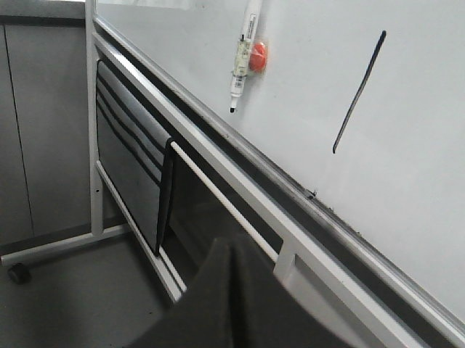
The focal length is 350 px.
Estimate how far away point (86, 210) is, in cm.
119.7
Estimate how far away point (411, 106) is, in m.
0.259
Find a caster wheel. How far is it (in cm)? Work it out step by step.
Position in the image: (19, 274)
Opposite edges: (14, 265), (24, 283)
Apparent size = √((24 - 14)² + (283 - 265)²) = 21 px
True size ≈ 6.9 cm
Depth = focal length × true size / apparent size = 350 × 6.9 / 21 = 115.0 cm
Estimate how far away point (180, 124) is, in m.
0.557
